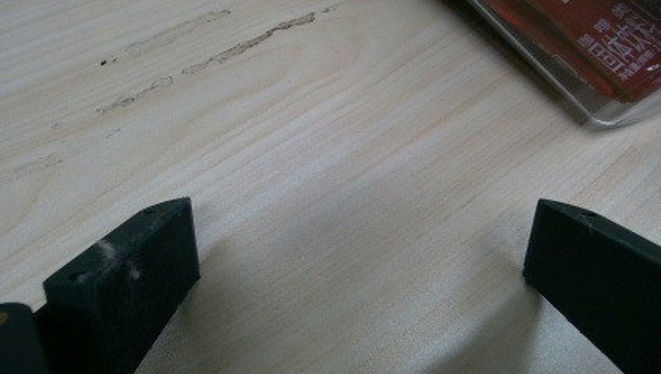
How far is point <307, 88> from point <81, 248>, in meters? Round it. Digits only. 0.09
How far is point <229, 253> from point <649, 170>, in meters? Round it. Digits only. 0.14
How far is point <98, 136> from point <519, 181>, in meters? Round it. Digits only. 0.14
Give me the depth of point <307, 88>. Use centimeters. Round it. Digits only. 13
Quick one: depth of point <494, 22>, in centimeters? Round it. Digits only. 13
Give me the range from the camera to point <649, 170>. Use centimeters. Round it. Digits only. 11
